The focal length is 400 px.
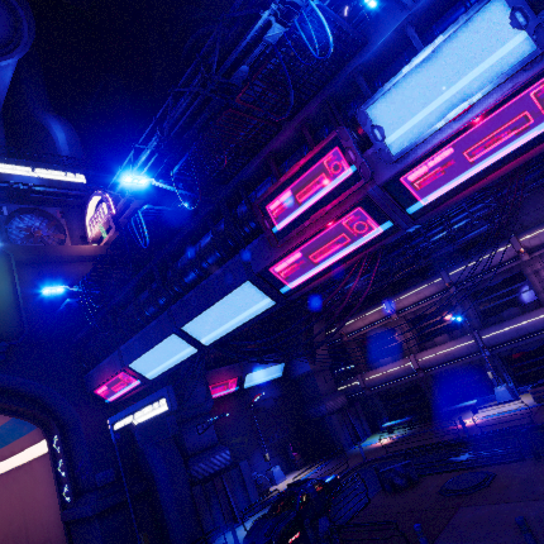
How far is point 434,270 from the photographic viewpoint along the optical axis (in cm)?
2982

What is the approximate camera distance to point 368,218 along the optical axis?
10927mm

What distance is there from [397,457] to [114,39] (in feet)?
203

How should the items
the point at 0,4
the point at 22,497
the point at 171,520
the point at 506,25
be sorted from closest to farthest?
the point at 506,25 → the point at 171,520 → the point at 0,4 → the point at 22,497

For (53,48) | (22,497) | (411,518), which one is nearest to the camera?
(411,518)

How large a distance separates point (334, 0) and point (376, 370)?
4116 centimetres

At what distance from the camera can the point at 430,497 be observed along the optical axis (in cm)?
1529

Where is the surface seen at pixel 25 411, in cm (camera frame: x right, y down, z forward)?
(-1457, 830, 2405)

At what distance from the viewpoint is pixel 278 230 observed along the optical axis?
12043mm

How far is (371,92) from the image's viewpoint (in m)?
10.2

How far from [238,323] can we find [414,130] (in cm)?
917

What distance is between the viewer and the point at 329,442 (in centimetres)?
3092

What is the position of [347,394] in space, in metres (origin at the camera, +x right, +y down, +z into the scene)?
(6.44, 10.44, 34.37)

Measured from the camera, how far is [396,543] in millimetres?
12750

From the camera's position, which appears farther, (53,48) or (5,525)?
(53,48)

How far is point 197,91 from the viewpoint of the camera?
22.5 metres

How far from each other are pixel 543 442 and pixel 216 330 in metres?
14.6

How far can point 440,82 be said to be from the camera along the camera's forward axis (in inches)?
341

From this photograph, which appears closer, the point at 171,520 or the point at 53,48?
the point at 171,520

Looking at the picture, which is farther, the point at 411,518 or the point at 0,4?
the point at 0,4

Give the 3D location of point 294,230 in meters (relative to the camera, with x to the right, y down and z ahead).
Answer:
(0.64, -1.17, 11.62)

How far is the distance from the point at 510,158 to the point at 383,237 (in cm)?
349

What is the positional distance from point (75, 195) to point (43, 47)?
35.4m
